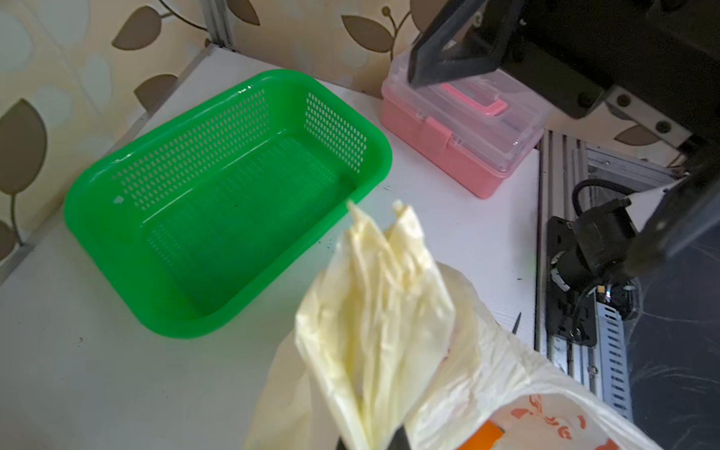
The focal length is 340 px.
Work out how far the surface at 516,188 is from the camera's viewpoint. Give it in metres. Reply in plain English.

Close to 0.602 metres.

Which is nearer in depth, the surface at 125,225 or the surface at 282,159? Reply in plain English.

The surface at 125,225, I think.

Is the separation between the surface at 620,93 and the camera under 0.26 metres? Write 1 for yes and 0 for no.

1

Check: the surface at 56,122 nearer than 0.4 metres to camera? Write 1 for yes and 0 for no.

0

How far from the camera would you say the surface at 184,342 is in metres? Reply in plain English.

0.437 metres or so.

